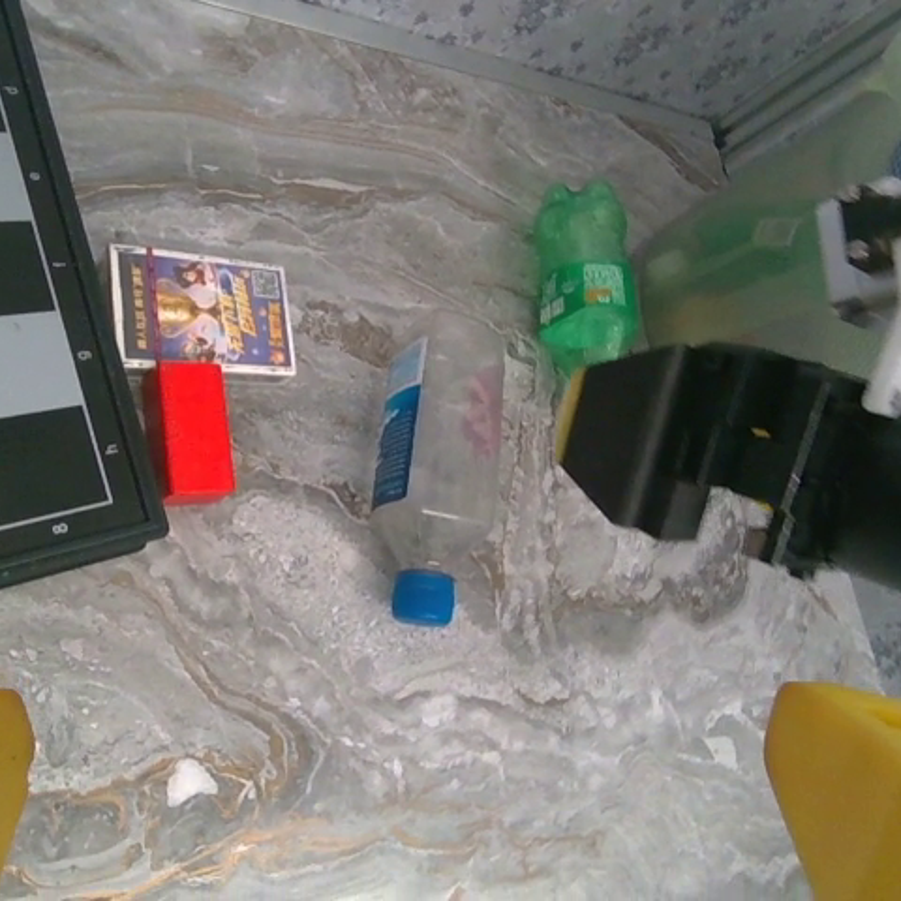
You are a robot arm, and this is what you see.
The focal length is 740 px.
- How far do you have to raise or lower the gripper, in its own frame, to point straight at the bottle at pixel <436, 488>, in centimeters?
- It's 9.8 centimeters down in the gripper's frame.
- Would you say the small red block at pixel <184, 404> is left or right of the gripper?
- Left, that's it.
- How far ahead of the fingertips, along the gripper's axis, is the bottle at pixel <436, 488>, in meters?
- 0.246 meters.
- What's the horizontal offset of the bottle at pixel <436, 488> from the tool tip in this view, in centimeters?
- For the bottle at pixel <436, 488>: 2.1 centimeters right.
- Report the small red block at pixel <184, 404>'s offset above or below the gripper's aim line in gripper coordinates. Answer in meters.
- Move the gripper 0.049 meters down.
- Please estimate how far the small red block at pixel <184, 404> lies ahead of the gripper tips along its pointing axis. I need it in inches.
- Approx. 9.0 inches.
